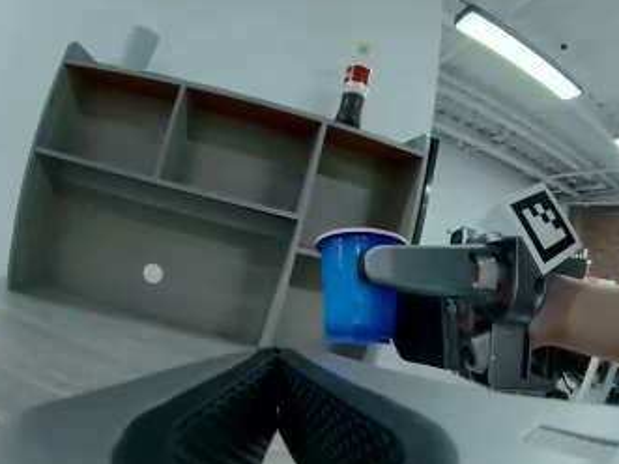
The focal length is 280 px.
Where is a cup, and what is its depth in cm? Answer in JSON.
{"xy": [352, 289], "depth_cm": 19.0}
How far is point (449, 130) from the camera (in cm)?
330.1
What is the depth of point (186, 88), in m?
0.555
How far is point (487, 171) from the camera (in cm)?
360.9
